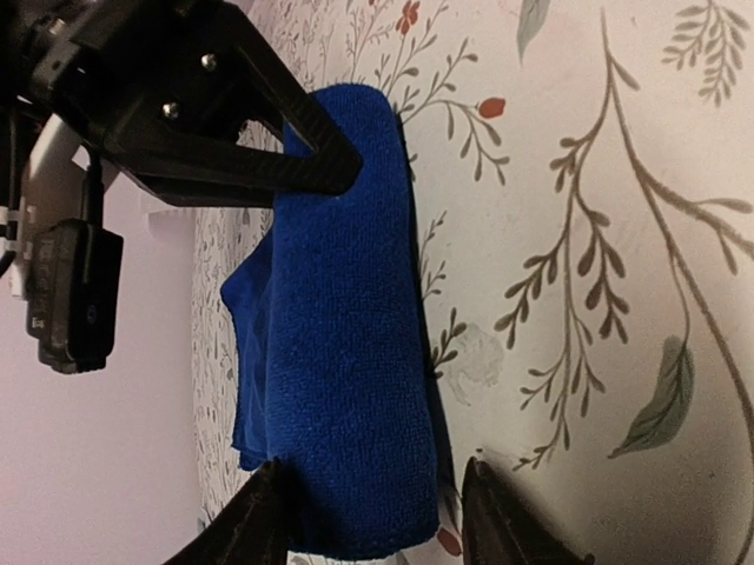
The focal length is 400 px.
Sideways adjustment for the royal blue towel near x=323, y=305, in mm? left by 15 millimetres
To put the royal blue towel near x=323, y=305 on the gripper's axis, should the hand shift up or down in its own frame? up
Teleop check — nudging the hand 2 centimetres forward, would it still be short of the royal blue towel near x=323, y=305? yes
